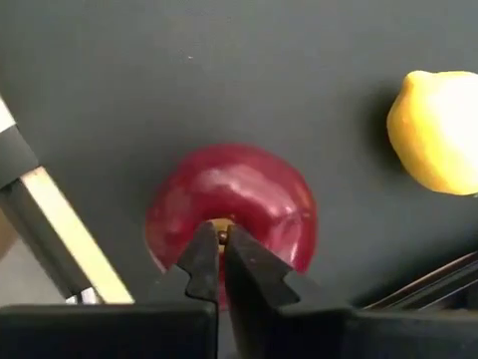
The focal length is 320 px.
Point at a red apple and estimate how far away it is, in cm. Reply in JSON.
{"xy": [228, 213], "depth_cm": 11.2}
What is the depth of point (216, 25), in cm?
17.3
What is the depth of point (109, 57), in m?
0.17
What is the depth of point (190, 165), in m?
0.12
